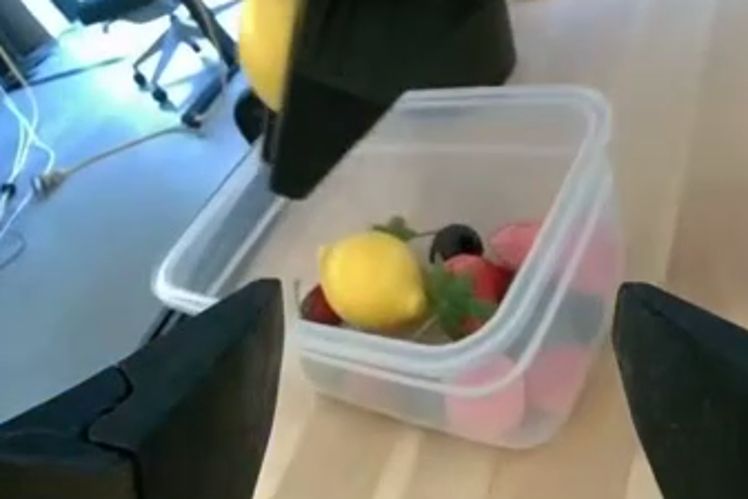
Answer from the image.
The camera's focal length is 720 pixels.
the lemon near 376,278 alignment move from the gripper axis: 0.016 m left / 0.071 m down
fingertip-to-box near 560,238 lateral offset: 0.045 m right
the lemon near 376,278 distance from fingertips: 0.169 m
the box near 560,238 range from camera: 0.232 m
